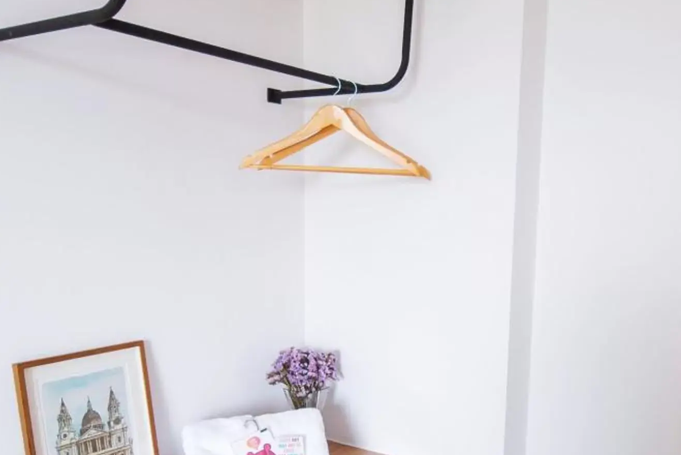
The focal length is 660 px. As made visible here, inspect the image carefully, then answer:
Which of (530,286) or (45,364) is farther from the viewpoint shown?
(530,286)

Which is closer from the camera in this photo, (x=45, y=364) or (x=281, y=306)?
(x=45, y=364)

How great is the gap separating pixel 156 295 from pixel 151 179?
296mm

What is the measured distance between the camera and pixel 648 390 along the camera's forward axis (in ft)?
5.22

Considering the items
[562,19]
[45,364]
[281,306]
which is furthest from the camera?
[281,306]

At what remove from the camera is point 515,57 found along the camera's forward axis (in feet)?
5.62

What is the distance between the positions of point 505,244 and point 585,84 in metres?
0.47

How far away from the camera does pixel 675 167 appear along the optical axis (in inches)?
62.1

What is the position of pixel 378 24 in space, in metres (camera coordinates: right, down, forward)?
(0.12, -0.58, 2.00)

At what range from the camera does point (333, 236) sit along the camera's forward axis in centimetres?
212

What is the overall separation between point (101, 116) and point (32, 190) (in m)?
0.24

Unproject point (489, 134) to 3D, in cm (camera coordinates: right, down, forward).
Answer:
(40, -24, 175)

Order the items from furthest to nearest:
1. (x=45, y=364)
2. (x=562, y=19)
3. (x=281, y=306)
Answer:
(x=281, y=306) → (x=562, y=19) → (x=45, y=364)

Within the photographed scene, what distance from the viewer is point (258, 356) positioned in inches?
79.8

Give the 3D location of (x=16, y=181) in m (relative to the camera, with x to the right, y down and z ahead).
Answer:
(-0.68, -0.08, 1.50)

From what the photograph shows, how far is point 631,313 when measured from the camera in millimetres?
1625

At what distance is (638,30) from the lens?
5.39 ft

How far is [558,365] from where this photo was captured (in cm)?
175

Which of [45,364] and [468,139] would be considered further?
[468,139]

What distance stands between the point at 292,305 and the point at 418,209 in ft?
1.80

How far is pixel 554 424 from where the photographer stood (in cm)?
176

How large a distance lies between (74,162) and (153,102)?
10.4 inches

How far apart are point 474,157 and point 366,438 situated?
93cm
